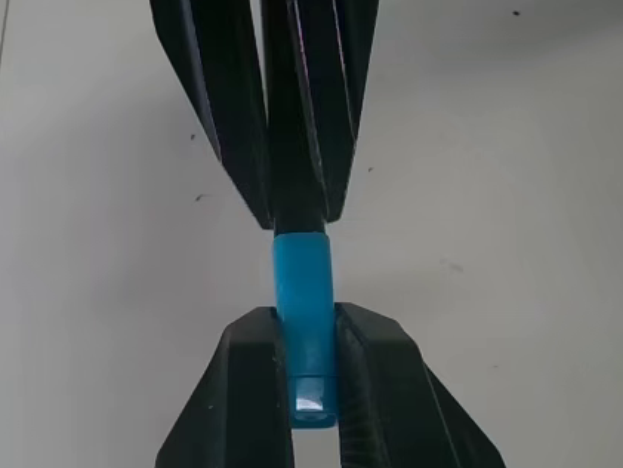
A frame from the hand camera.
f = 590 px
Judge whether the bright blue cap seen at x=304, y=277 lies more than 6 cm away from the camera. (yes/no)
yes

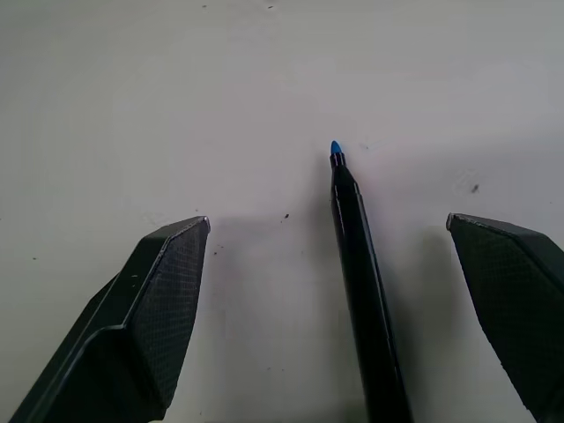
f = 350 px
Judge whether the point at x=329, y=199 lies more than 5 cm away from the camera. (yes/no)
yes

